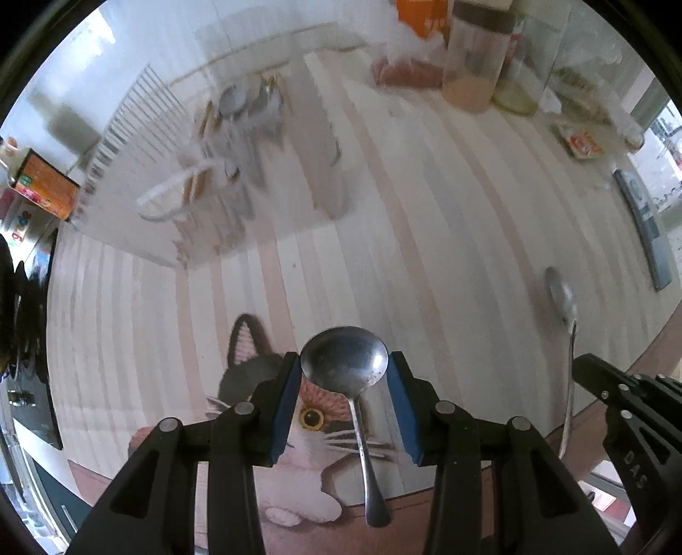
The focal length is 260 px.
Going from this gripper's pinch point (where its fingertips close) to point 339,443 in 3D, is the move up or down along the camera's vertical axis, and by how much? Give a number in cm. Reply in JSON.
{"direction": "down", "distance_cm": 6.4}

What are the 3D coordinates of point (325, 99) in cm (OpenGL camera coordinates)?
(-1.8, 19.4, -21.4)

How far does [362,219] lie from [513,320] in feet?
0.425

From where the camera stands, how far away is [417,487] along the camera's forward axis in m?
0.134

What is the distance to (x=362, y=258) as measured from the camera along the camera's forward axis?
17.3cm

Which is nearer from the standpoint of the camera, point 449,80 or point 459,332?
point 459,332

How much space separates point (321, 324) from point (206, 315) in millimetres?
89

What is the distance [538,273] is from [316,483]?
0.220 metres

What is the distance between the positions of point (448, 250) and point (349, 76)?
22.9cm

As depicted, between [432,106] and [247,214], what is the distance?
20.8 centimetres

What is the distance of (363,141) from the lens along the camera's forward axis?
0.196m

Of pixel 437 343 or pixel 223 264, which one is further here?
pixel 223 264

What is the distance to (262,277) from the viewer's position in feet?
0.584

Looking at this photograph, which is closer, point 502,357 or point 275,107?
point 502,357

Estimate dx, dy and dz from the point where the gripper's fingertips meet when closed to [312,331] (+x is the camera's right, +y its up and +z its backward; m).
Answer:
(-0.020, 0.009, -0.035)

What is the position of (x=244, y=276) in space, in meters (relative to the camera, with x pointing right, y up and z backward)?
(-0.071, 0.010, -0.180)

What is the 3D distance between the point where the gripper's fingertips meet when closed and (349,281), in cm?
5.7

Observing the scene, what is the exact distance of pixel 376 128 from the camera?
198 mm

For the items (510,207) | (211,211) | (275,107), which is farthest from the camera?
(275,107)

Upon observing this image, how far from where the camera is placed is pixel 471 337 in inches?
6.05

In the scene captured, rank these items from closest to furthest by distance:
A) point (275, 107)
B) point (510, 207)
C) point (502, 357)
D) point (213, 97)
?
point (502, 357) → point (510, 207) → point (275, 107) → point (213, 97)

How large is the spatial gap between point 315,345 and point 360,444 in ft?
0.193

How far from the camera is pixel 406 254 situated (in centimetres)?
17.0

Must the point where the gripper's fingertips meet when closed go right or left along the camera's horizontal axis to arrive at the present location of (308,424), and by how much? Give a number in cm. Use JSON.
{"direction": "left", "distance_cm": 2.2}

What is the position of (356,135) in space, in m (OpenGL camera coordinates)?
(0.012, 0.134, -0.198)

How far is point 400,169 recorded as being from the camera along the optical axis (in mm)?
186

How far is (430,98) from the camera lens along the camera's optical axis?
203 millimetres
